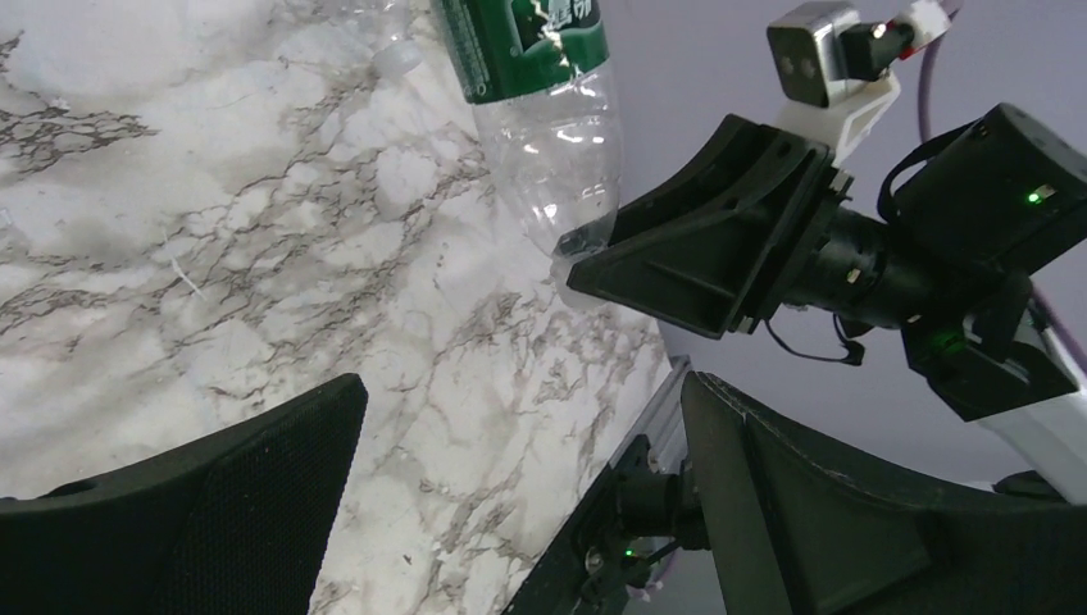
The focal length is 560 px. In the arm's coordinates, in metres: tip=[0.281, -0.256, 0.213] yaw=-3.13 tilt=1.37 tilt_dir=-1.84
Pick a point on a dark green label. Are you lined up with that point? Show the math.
Dark green label: at (526, 44)
Going straight down, the gripper lands at: (175, 442)
Gap right in the image ≈ 0.003 m
Gap up in the image ≈ 0.123 m
Image right, in the arm's axes = (cos(yaw), sin(yaw)) = (cos(-3.13), sin(-3.13)) = (-1.000, -0.012)
Image up, in the arm's axes = (-sin(yaw), cos(yaw)) = (0.012, -1.000)
Move = gap right · image right + gap up · image up = 0.003 · (-1.000, -0.012) + 0.123 · (0.012, -1.000) = (-0.002, -0.123) m
Target = tip + move = (0.281, -0.256) + (-0.002, -0.123) = (0.279, -0.379) m
Distance to move = √((-0.002)² + (-0.123)²) = 0.123 m
Lined up (within 0.02 m)? 0.123 ≥ 0.02, so no
